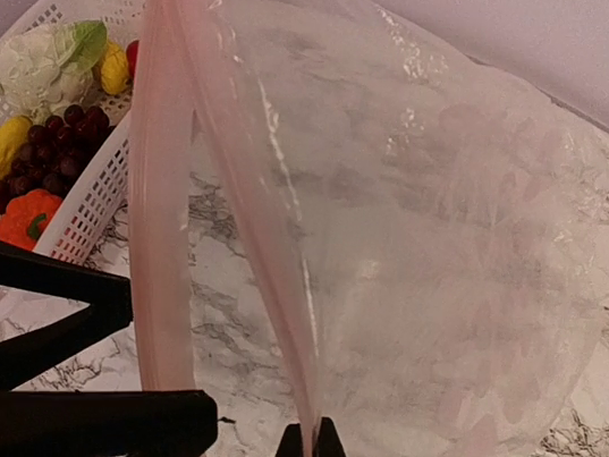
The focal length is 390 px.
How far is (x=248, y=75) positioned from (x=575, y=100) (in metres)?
0.407

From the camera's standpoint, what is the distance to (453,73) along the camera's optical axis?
408 millimetres

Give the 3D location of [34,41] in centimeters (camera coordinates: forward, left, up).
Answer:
(29.4, 26.7, 18.9)

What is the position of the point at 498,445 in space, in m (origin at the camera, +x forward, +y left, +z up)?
(0.270, -0.167, -0.183)

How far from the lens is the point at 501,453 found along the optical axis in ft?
0.876

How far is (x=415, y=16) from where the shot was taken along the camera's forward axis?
421 millimetres

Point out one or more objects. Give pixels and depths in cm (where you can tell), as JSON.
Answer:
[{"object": "zip-top bag", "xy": [442, 255], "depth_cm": 33.1}, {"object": "zipper", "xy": [160, 255]}]

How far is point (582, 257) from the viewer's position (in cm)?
32.7

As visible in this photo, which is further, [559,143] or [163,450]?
[559,143]

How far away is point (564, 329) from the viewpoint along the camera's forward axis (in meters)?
0.303

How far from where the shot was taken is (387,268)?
1.076 feet

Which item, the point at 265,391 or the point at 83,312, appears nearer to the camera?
the point at 83,312

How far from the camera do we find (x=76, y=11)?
14.82 inches

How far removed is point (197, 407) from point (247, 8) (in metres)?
0.501

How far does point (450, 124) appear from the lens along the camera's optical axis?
15.06 inches

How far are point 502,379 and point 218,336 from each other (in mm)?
247

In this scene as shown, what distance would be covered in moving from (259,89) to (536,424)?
1.409 ft

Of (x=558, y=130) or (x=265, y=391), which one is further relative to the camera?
(x=558, y=130)
